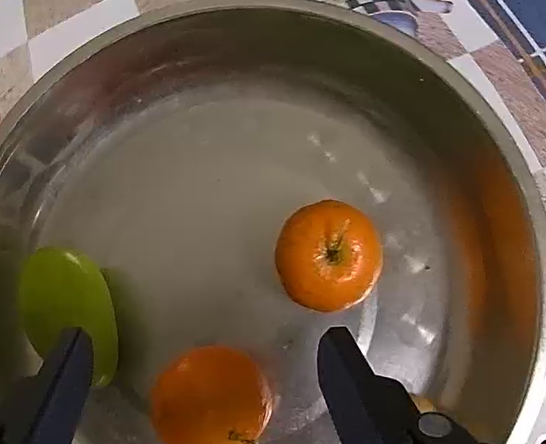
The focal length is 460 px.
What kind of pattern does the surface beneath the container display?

The surface displays a printed pattern of checks in light and brownish tones, with some blue areas.

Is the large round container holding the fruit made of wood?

No, it is metal.

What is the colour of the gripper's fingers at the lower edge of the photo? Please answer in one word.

Black

How far is the orange @ (210, 402) from the spot at pixel (63, 74)? Give it in mm.

142 mm

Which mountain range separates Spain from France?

The Pyrenees

Between the steel bowl @ (69, 92) and the orange @ (210, 402), which is further from where the shot was taken?

the steel bowl

